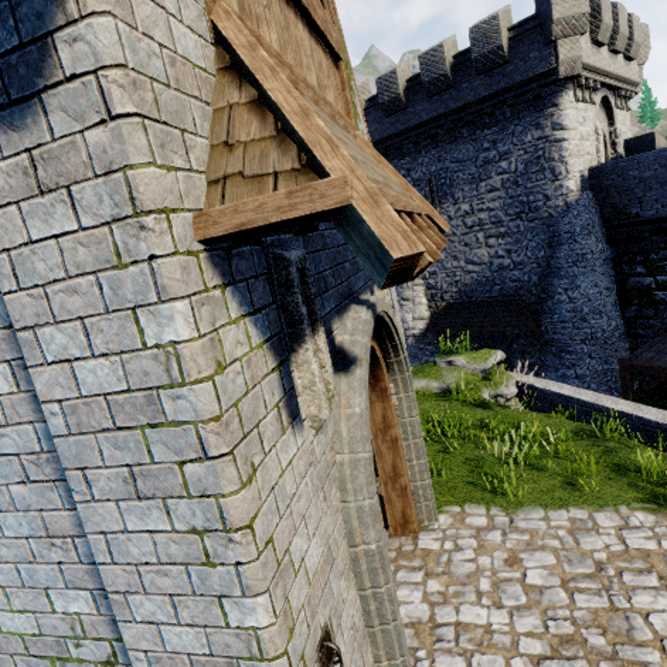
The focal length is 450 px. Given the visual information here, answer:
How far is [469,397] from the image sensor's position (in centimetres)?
1159

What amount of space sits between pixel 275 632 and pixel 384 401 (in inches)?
180

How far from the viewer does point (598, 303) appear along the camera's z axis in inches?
748

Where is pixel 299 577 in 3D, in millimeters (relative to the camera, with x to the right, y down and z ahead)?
(-197, 1404, 2604)

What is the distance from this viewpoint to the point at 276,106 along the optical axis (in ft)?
7.15

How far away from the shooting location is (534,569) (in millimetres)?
5950

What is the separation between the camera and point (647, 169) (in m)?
17.9

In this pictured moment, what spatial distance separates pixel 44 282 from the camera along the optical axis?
2.07m

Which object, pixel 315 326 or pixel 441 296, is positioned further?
pixel 441 296

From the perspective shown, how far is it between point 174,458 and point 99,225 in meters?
1.10

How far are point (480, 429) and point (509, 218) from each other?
13965 mm

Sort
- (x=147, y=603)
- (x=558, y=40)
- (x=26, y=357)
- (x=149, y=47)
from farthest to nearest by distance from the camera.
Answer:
(x=558, y=40) > (x=147, y=603) > (x=26, y=357) > (x=149, y=47)

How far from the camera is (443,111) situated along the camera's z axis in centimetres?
2110

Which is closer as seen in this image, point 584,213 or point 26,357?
point 26,357

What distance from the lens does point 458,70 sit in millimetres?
20183

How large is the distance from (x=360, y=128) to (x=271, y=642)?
6716 millimetres

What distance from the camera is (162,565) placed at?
2309mm

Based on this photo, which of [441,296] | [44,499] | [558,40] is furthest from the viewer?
[441,296]

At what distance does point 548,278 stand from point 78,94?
70.7 feet

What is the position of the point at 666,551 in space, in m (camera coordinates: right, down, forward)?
(4.24, 2.78, 5.83)

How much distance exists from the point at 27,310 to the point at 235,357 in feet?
3.27

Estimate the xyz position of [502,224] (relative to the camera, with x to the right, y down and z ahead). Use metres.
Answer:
(7.85, -5.08, 21.27)

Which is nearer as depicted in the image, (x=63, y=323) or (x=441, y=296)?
(x=63, y=323)
